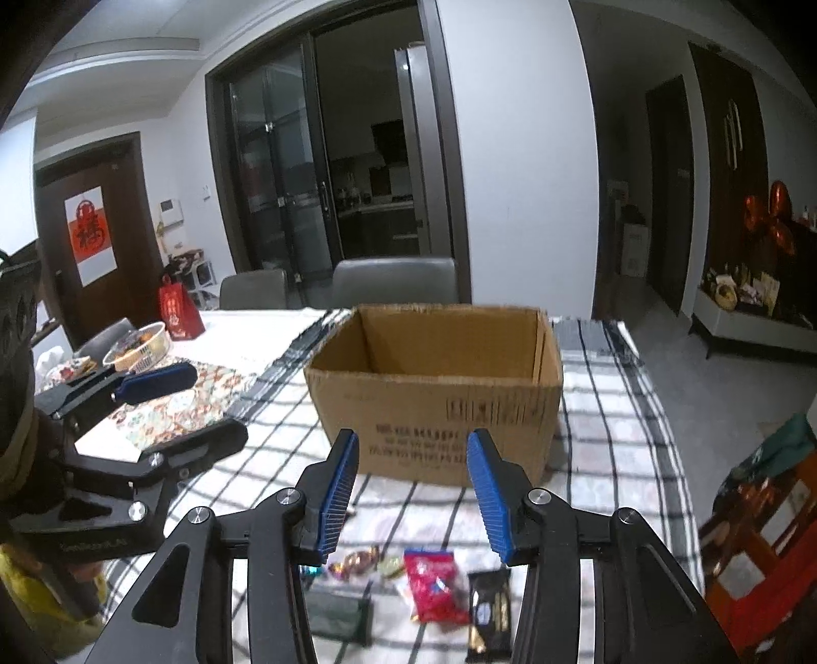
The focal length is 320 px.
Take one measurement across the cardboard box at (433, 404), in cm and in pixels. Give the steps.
True size ≈ 20.6 cm
Opposite edges: (433, 305), (433, 482)
Size in pixels = 482 - 305 = 177 px
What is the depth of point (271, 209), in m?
1.71
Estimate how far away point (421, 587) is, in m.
0.21
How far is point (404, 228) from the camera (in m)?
3.40
